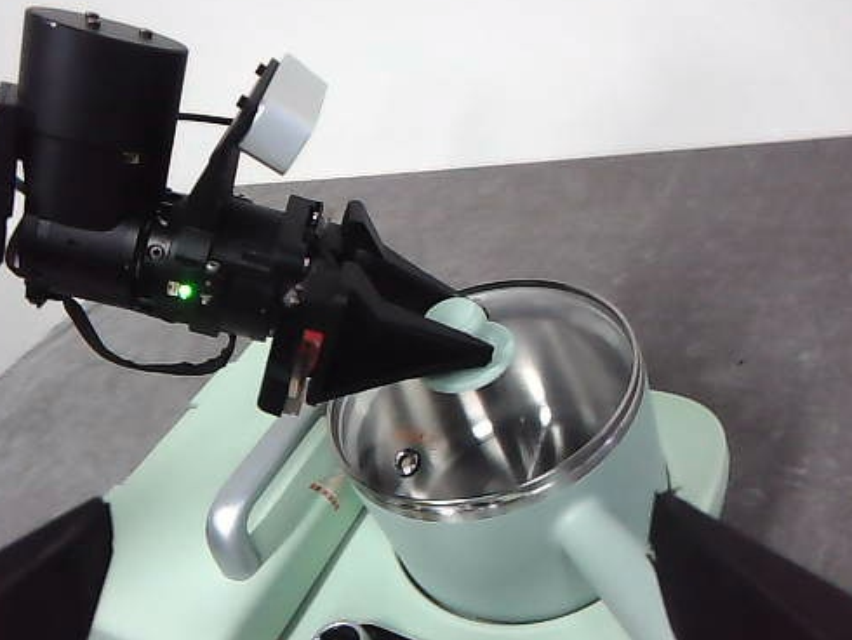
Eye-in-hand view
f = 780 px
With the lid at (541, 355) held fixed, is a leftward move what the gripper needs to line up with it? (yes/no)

No

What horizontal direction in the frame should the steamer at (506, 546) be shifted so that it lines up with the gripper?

left

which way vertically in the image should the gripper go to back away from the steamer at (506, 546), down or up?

up

